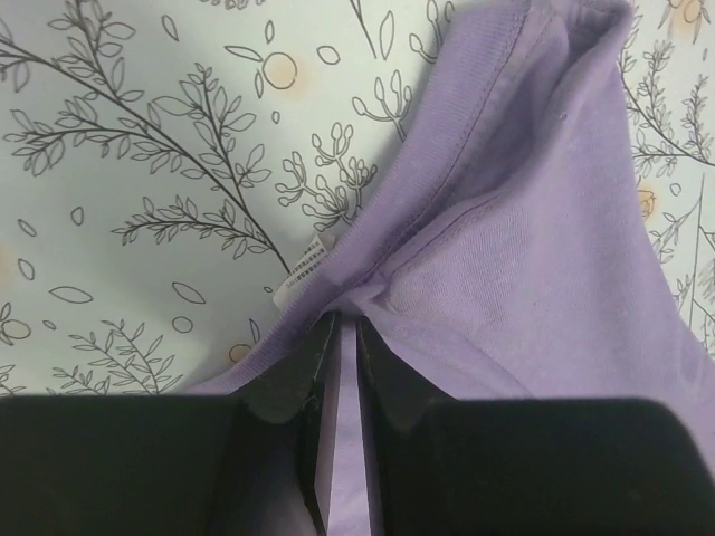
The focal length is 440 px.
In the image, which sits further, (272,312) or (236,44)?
(272,312)

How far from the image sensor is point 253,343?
14.8cm

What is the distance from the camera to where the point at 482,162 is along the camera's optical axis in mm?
146

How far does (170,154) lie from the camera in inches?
4.60

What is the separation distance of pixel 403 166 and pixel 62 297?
10.8 centimetres

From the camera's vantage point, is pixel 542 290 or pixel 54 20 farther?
pixel 542 290

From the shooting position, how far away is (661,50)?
144mm

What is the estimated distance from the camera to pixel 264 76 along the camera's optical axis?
0.115 m

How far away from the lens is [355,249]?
0.144m

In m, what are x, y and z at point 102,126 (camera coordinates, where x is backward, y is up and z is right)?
(-0.110, 0.037, -0.062)

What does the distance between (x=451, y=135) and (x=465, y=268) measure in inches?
1.89

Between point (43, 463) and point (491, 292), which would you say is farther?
point (491, 292)

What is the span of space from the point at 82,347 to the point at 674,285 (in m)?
0.239

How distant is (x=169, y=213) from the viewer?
0.123 meters

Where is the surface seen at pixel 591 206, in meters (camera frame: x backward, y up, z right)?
(-0.165, 0.025, 0.092)

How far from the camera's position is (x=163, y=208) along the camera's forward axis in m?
0.122

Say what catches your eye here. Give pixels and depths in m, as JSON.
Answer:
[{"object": "collar", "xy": [447, 146], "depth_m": 0.139}, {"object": "small white label", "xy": [304, 271], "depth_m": 0.142}]
